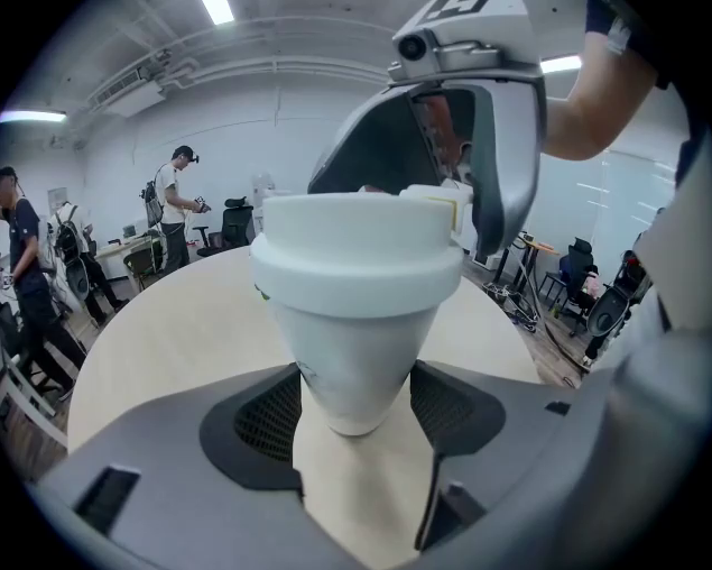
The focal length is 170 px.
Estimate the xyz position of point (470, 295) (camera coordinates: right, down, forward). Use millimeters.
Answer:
(269, 26, 355)

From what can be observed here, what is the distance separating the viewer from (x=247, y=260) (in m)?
0.51

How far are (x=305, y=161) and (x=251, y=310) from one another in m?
2.48

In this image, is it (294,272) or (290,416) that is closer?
(294,272)

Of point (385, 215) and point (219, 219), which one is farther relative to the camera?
point (219, 219)

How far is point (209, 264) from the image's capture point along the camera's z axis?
488mm

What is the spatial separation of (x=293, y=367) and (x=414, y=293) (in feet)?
0.25

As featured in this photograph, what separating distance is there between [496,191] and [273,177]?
2663 mm

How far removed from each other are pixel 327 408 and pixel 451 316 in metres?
0.28

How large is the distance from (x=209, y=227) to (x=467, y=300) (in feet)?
9.70

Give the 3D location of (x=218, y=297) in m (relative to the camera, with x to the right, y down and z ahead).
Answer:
(-0.318, 0.030, 0.328)

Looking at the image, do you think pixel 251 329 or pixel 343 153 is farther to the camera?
pixel 251 329

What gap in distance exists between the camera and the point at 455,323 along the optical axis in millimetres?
277

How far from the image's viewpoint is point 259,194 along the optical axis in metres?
1.93

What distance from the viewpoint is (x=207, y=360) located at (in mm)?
194

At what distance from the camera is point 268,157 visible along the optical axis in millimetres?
1806

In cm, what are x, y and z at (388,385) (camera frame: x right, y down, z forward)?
(1.6, 5.0, 7.7)

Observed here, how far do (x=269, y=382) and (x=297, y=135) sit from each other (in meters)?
2.80

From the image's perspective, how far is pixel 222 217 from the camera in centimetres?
193.3

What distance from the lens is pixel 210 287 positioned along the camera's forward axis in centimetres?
36.0

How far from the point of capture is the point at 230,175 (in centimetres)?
174.0

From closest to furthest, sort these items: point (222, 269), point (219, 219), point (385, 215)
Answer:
point (385, 215), point (222, 269), point (219, 219)

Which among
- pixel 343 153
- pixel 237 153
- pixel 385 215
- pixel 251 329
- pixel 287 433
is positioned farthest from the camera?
pixel 237 153
